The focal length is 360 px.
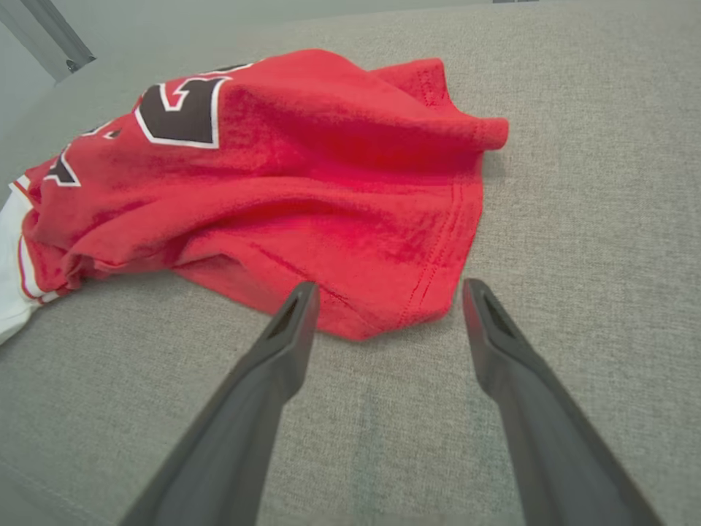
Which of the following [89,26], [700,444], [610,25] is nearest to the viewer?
[700,444]

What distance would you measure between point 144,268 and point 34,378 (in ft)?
0.367

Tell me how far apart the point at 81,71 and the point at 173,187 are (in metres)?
0.458

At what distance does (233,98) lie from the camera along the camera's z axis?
0.587 feet

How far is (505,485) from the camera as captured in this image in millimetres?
136

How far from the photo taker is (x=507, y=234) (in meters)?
0.180

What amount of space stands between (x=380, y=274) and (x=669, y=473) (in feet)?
0.444

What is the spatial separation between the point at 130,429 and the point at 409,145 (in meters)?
0.211

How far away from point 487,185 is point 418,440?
0.137m

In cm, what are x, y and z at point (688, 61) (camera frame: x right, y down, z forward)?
(22.6, -13.5, 21.5)

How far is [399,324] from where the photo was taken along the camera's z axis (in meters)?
0.157

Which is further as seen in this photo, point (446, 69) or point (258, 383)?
point (446, 69)

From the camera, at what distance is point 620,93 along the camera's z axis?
0.212 m

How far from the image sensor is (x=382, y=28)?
0.342 metres

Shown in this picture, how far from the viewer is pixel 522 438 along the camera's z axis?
0.068 m

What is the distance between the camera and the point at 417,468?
0.484 ft

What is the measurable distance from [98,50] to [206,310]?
1.057 m

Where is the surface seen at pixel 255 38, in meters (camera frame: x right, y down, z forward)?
(-0.104, -0.248, 0.400)

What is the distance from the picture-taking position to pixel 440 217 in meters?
0.179

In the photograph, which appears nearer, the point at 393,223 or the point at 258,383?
the point at 258,383

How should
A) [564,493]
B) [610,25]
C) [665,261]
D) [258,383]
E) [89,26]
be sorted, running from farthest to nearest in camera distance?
[89,26] → [610,25] → [665,261] → [258,383] → [564,493]

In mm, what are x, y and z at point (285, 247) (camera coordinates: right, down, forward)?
(-30, -7, 169)

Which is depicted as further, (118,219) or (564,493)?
(118,219)
